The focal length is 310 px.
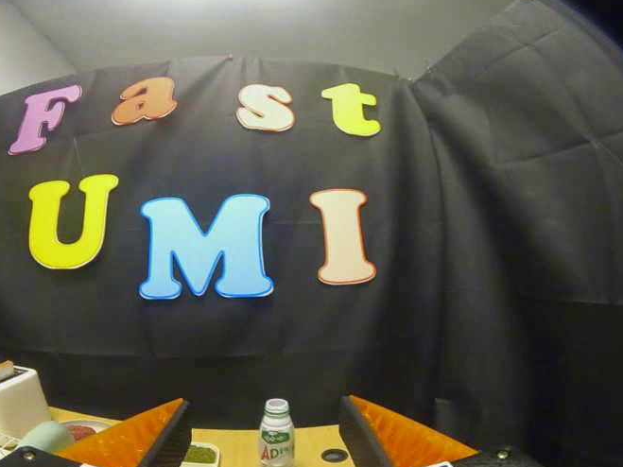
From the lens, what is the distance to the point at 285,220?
817mm

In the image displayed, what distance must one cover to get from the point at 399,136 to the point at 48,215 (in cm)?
111.0

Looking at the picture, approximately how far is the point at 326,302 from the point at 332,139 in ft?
1.83

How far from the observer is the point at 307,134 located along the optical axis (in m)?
0.90

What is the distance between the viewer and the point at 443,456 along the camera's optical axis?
0.241 feet

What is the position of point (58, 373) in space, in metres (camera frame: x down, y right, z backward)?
(0.411, -0.688, -0.547)

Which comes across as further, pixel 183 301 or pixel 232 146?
pixel 232 146

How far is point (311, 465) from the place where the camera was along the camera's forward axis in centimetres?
42.8

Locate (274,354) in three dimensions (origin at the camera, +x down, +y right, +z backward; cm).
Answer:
(35.1, -8.9, -72.4)

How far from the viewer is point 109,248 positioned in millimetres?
680

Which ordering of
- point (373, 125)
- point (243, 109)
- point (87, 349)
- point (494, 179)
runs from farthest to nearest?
point (373, 125) > point (243, 109) > point (494, 179) > point (87, 349)

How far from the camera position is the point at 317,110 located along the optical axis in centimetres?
93.7

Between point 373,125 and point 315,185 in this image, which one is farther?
point 373,125

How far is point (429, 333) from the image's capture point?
799 millimetres

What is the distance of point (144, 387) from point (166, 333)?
0.611 ft

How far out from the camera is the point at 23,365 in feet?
1.68

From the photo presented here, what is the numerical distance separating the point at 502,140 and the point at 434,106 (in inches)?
13.40

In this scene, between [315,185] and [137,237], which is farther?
[315,185]

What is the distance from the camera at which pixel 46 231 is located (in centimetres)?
63.4

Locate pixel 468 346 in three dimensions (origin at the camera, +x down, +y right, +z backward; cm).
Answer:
(32.9, 44.3, -72.0)

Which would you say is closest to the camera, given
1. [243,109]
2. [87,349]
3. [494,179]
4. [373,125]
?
[87,349]

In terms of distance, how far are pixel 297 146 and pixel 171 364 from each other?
2.532 feet

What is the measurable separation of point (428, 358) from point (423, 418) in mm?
220
